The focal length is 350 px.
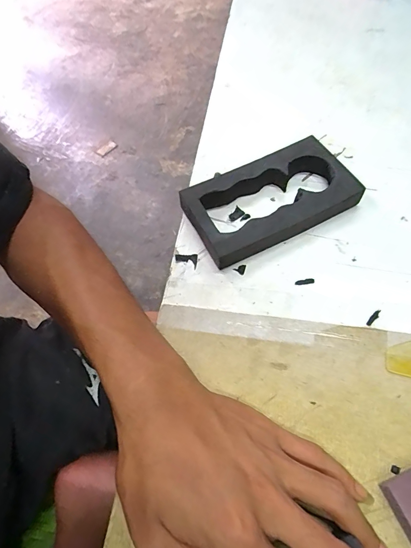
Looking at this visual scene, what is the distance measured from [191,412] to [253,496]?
5.3cm

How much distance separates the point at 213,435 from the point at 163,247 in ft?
3.173

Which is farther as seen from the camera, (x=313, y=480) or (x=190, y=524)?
(x=313, y=480)

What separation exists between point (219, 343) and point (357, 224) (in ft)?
0.547

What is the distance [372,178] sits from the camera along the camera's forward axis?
0.342m

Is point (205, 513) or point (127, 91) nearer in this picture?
point (205, 513)

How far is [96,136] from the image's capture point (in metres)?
1.474

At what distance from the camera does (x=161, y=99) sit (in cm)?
160.1

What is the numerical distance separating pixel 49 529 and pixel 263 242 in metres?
0.404

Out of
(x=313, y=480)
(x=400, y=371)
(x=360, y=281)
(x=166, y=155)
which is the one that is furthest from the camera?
(x=166, y=155)

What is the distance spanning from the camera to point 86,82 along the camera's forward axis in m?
1.689

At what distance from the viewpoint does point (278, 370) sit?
25.7 centimetres

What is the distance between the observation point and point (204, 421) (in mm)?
204

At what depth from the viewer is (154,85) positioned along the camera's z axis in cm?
165.0

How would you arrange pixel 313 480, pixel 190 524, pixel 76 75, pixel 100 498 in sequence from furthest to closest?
pixel 76 75 > pixel 100 498 > pixel 313 480 > pixel 190 524

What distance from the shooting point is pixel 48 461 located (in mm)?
350

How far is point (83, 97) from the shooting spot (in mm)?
1636

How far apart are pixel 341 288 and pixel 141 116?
147.0cm

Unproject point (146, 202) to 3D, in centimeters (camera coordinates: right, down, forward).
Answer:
(-21.1, -25.5, 124.5)

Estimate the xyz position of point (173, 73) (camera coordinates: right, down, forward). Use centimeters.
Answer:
(-15.1, -94.5, 164.6)

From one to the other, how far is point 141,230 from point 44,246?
0.917 meters

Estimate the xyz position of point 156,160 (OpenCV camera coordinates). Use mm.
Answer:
(-191, -439, 1351)

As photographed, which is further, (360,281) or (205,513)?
(360,281)
